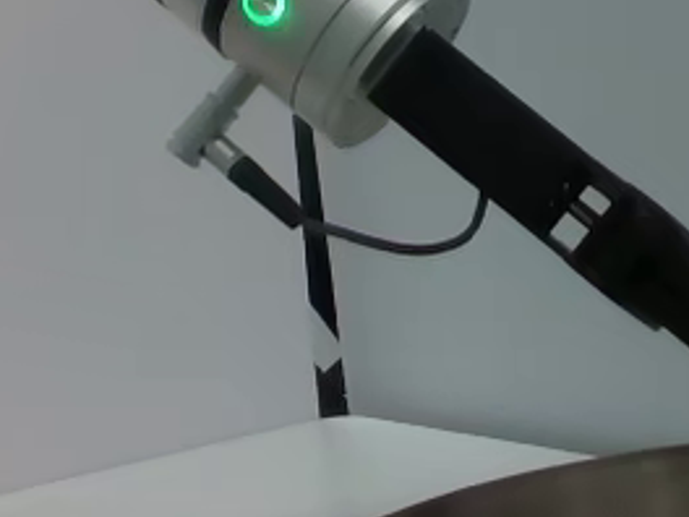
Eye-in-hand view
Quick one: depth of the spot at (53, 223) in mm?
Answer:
944 mm.
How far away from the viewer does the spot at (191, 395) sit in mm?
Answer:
996 mm.
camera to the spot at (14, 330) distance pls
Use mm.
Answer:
938 mm.
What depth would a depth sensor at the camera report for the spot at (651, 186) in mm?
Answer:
754 mm.
